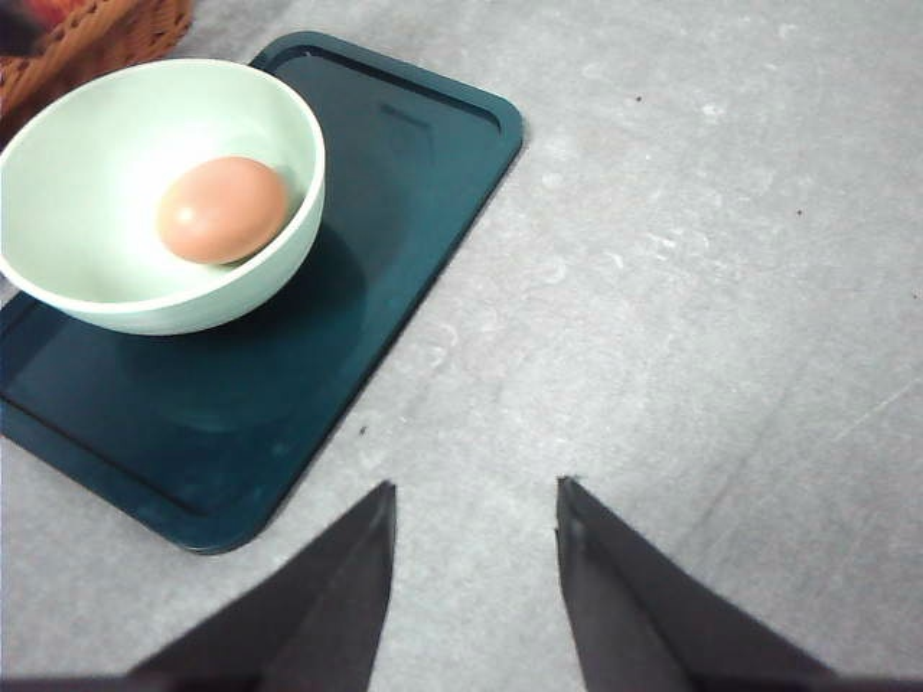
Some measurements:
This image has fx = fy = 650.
### Tell me the width of the egg in the real world.
5.5 cm

### Straight-line distance, the tray at (193, 431) to the bowl at (88, 172)?
12.4 cm

### Compute the depth of the tray in camera coordinates.
27.2 cm

